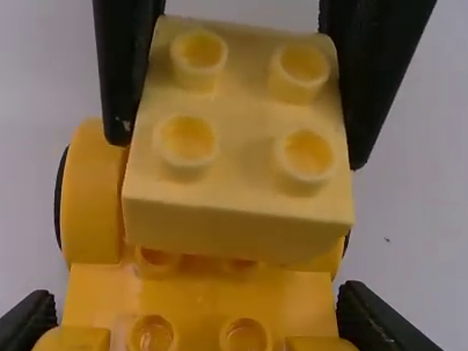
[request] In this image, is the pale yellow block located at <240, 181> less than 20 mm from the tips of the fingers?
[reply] no
